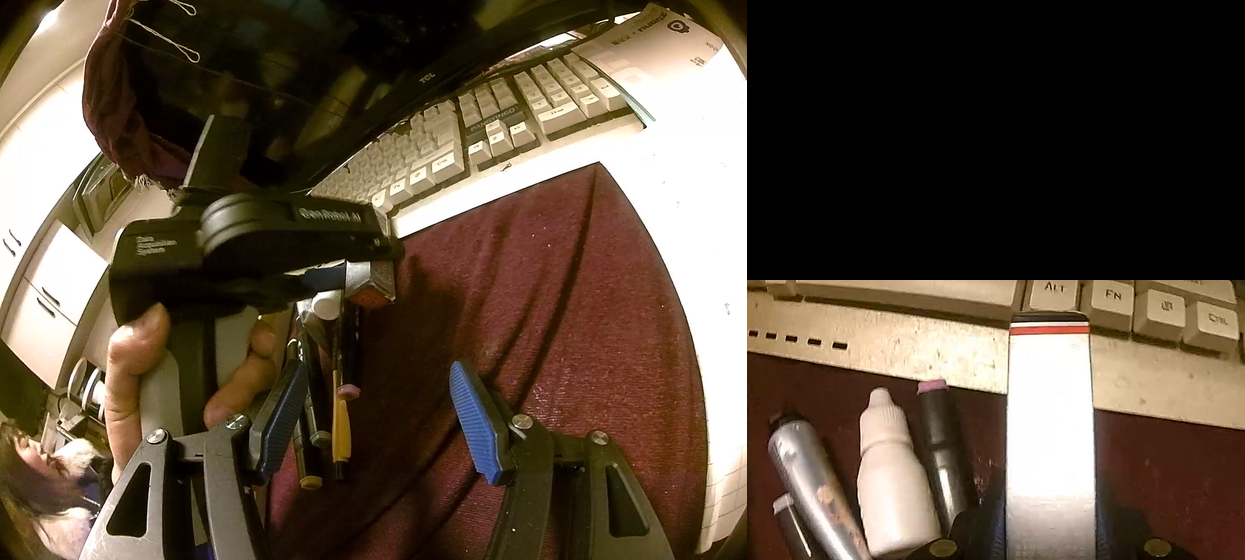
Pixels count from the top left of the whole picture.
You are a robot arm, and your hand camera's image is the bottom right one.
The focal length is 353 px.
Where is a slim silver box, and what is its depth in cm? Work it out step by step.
Pixel: (1050, 450)
Edges: (1005, 457), (1095, 457)
Size in the image = 1095 − 1005 = 90 px
True size ≈ 2.6 cm
Distance from the camera = focal length × true size ÷ size in the image = 353 × 2.6 ÷ 90 = 10.2 cm
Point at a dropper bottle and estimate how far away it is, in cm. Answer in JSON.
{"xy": [892, 473], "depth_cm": 10.5}
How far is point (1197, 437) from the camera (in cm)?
14.5
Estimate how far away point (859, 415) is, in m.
0.130
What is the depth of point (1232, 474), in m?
0.140
